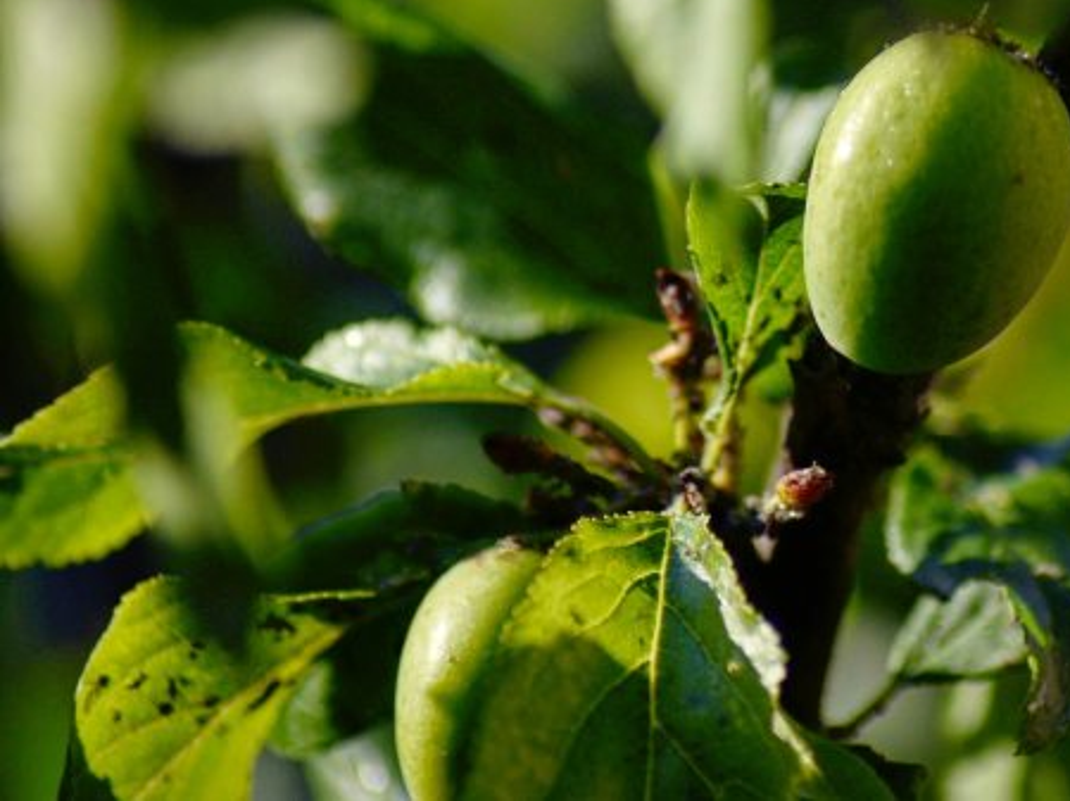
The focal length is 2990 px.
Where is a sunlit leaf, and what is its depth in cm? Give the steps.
Location: (479, 188)
Opposite edges: (293, 136), (650, 284)
Span in pixels = sqrt((650 - 293)^2 + (284 - 136)^2) = 386 px
True span ≈ 4.2 cm
Depth = focal length * true span / span in pixels = 2990 * 4.2 / 386 = 32.5 cm
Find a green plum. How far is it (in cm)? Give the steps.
Location: (935, 200)
Opposite edges: (876, 369), (992, 43)
Span in pixels = sqrt((992 - 876)^2 + (369 - 43)^2) = 346 px
True span ≈ 2.9 cm
Depth = focal length * true span / span in pixels = 2990 * 2.9 / 346 = 25.1 cm
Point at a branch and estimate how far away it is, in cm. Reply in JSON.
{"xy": [892, 405], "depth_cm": 27.8}
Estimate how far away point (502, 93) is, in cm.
32.9
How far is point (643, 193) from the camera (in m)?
0.329
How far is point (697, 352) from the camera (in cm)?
29.6
